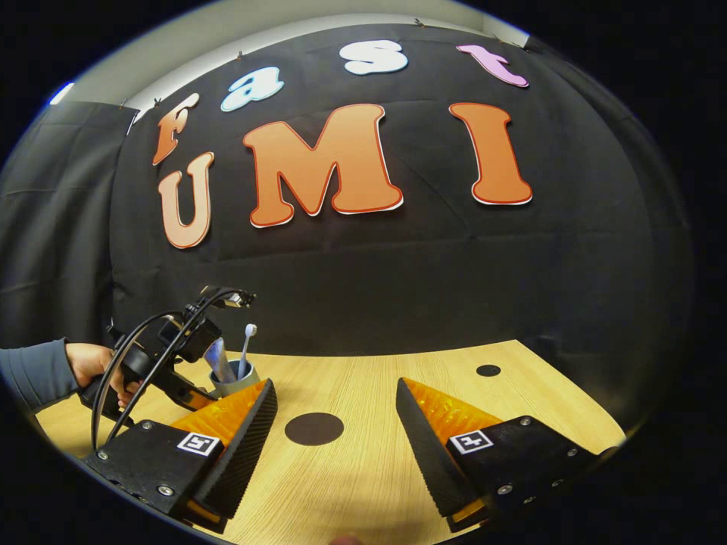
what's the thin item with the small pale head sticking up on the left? a toothbrush
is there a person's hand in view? yes, a hand is visible on the left side.
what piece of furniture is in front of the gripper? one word table
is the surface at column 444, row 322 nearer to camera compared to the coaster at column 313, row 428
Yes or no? No.
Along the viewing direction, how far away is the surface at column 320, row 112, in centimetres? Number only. 45.7
